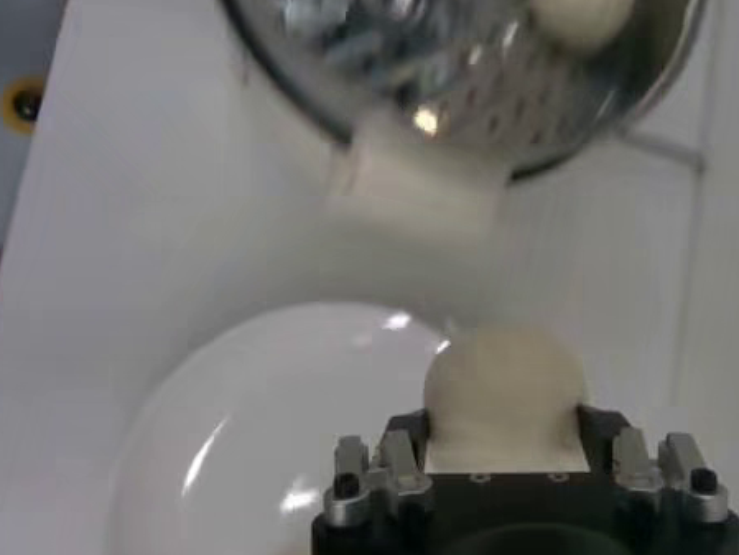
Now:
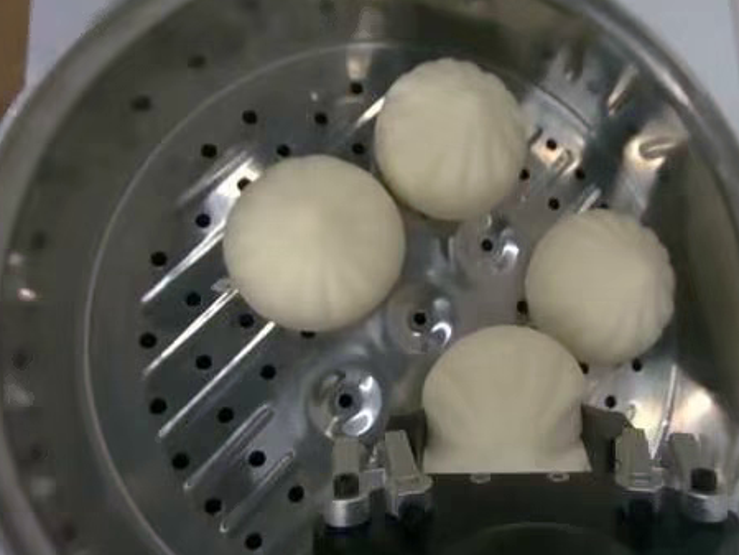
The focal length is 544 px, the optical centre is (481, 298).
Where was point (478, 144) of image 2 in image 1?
out of view
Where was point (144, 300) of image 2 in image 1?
out of view
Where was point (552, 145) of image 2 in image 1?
out of view
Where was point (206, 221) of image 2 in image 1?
out of view
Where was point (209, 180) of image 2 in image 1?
out of view
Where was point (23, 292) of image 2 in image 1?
out of view
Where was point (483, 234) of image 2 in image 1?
out of view
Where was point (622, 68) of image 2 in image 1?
out of view
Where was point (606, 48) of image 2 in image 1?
out of view
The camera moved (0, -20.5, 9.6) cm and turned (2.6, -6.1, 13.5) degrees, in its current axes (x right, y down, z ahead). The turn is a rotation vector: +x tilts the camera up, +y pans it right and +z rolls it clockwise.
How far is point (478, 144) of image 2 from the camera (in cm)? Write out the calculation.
Same point in image 1: out of view, so can't triangulate
Depth ≈ 23.7 cm
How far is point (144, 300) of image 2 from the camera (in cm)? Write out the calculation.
Same point in image 1: out of view, so can't triangulate
Depth ≈ 23.3 cm
